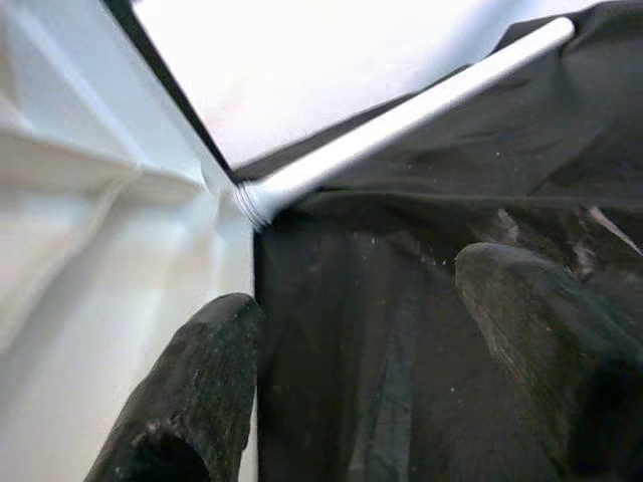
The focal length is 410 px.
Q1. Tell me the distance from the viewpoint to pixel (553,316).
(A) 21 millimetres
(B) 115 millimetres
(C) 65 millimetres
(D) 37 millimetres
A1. C

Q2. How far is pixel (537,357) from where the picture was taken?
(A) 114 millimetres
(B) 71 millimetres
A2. B

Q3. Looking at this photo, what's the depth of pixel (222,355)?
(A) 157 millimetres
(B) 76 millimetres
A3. B

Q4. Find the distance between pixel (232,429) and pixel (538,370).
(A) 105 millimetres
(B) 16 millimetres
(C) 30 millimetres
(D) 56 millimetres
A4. D

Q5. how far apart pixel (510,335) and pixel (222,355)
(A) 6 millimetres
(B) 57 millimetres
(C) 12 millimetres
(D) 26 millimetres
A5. B

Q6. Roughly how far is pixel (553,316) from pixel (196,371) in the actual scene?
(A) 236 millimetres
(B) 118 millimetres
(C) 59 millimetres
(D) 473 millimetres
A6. C

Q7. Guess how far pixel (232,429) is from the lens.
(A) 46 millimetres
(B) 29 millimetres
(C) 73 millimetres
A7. C

